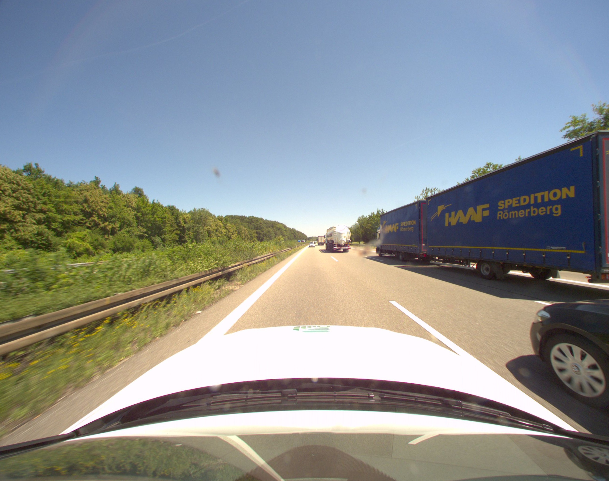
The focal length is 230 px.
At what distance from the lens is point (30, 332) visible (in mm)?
2561

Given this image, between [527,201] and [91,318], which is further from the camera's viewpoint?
[527,201]

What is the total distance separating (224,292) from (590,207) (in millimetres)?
9533

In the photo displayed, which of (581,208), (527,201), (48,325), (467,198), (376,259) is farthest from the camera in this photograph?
(376,259)

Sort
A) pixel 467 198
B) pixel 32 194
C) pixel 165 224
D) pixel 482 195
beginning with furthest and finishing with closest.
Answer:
pixel 165 224 > pixel 32 194 > pixel 467 198 > pixel 482 195

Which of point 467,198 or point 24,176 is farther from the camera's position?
point 24,176

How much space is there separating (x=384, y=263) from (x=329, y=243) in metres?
21.5

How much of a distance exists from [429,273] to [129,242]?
135 ft

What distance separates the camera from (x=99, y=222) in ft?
126

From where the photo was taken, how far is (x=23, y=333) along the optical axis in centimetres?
252

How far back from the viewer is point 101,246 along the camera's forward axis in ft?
106

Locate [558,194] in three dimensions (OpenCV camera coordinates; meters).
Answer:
(6.66, -1.18, 6.07)

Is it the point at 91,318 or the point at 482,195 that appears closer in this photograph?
the point at 91,318

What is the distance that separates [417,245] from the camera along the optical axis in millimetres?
13992

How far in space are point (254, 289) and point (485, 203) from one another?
9081 mm

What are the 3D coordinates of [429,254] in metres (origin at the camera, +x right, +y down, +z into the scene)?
(6.81, 0.88, 12.87)

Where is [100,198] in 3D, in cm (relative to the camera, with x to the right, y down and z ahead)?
(-3649, -699, 3999)

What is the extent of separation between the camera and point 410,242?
15.1 meters

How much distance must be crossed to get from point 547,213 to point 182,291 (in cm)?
1003

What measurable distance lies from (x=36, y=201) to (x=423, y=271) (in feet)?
151

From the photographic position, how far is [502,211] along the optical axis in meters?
7.83

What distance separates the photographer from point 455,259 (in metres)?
11.9

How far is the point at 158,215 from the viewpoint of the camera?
170 feet
